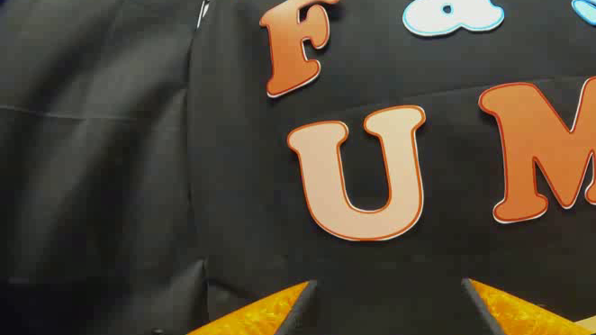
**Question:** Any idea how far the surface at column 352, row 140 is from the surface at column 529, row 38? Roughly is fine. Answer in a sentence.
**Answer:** The real-world distance between the surface at column 352, row 140 and the surface at column 529, row 38 is approximately 0.48 m.

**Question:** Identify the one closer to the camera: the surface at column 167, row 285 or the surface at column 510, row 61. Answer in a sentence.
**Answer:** Of the surface at column 167, row 285 and the surface at column 510, row 61, the shallower in depth is the surface at column 510, row 61.

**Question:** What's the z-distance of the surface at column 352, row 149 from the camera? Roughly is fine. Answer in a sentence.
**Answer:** From the viewpoint of this photo, the surface at column 352, row 149 is 0.65 m away.

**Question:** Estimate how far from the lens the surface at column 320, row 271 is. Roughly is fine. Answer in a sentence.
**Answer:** The camera is separated from the surface at column 320, row 271 by 0.71 m.

